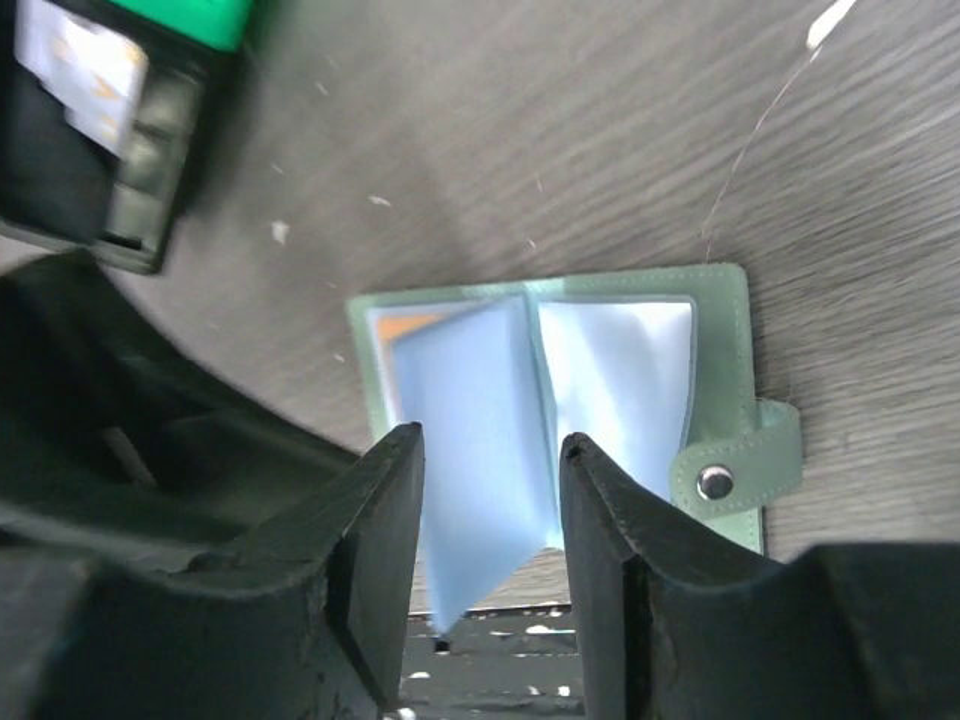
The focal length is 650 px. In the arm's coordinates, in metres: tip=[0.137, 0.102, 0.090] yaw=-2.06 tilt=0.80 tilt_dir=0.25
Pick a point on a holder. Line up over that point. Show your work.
Holder: at (722, 360)
Spot straight below the gripper: (625, 365)
Gap right in the picture ≈ 0.028 m
Gap up in the picture ≈ 0.005 m
Picture right, in the arm's axes = (cos(yaw), sin(yaw)) = (cos(-2.06), sin(-2.06)) = (-0.470, -0.883)
Picture up, in the arm's axes = (-sin(yaw), cos(yaw)) = (0.883, -0.470)
Move = gap right · picture right + gap up · picture up = 0.028 · (-0.470, -0.883) + 0.005 · (0.883, -0.470) = (-0.009, -0.027) m
Goal = tip + move = (0.137, 0.102) + (-0.009, -0.027) = (0.128, 0.075) m
Distance to move = √((-0.009)² + (-0.027)²) = 0.028 m
Already lined up (within 0.02 m)? 0.028 ≥ 0.02, so no
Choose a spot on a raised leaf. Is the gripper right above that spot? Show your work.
Raised leaf: at (474, 420)
Spot straight below the gripper: (625, 365)
Gap right in the picture ≈ -0.039 m
Gap up in the picture ≈ -0.018 m
Picture right, in the arm's axes = (cos(yaw), sin(yaw)) = (cos(-2.06), sin(-2.06)) = (-0.470, -0.883)
Picture up, in the arm's axes = (-sin(yaw), cos(yaw)) = (0.883, -0.470)
Move = gap right · picture right + gap up · picture up = -0.039 · (-0.470, -0.883) + (-0.018) · (0.883, -0.470) = (0.002, 0.043) m
Goal = tip + move = (0.137, 0.102) + (0.002, 0.043) = (0.139, 0.145) m
Distance to move = √(0.002² + 0.043²) = 0.043 m
Lined up (within 0.02 m)? 0.043 ≥ 0.02, so no
